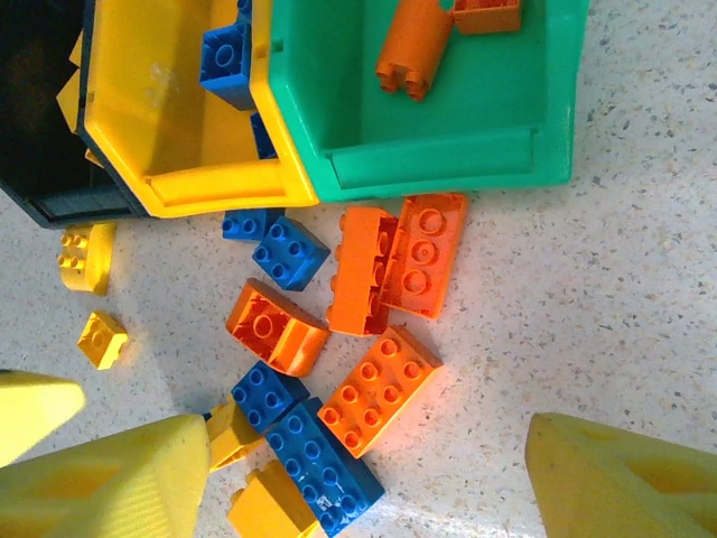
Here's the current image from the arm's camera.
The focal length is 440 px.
Suppose the image is a map with north at the top. Is the orange arched brick at pixel column 275, row 327 north of the long blue brick at pixel column 319, row 465? -> yes
If pixel rows were numbered from the bottom of the photo upward, which of the long blue brick at pixel column 319, row 465 or the orange arched brick at pixel column 275, row 327 would sit on a lower-numbered row? -> the long blue brick
